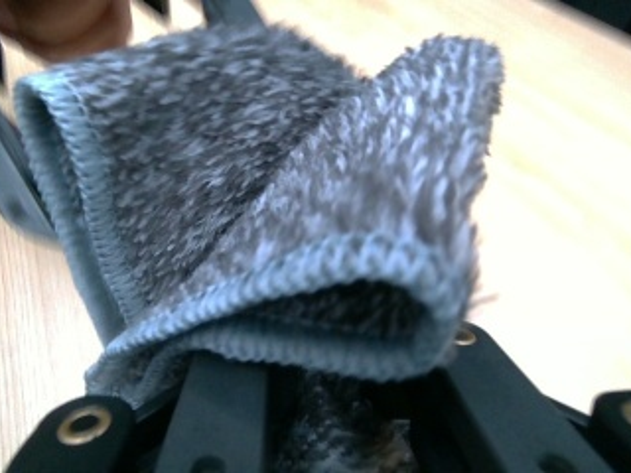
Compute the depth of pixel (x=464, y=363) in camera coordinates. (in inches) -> Approximately 2.7 in.
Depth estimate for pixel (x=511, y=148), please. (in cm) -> Approximately 30.9 cm.
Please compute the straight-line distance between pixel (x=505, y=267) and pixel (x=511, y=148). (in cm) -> Approximately 10.9 cm.
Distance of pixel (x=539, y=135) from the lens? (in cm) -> Approximately 32.2 cm.
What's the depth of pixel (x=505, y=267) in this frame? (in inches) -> Approximately 9.5 in.
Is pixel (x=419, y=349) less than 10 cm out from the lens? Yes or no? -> Yes.
